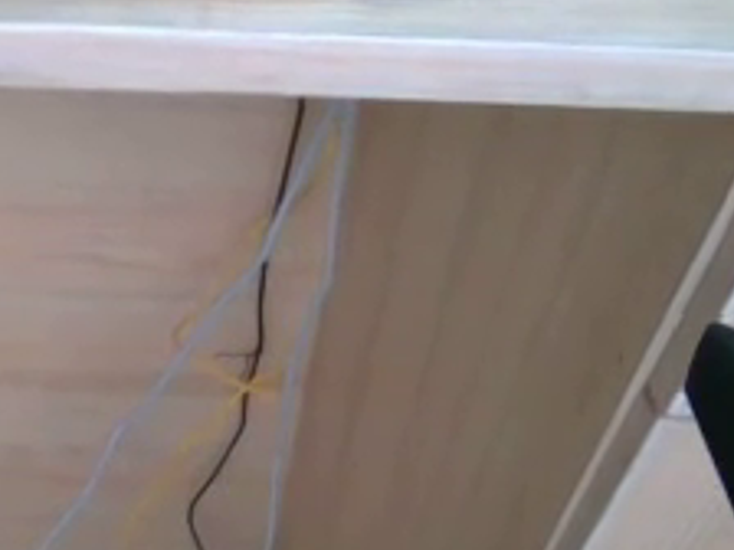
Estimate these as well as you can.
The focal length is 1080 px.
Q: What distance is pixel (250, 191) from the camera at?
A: about 89.3 centimeters
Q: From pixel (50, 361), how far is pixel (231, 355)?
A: about 17.1 centimeters
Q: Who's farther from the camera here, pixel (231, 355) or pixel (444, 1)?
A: pixel (231, 355)
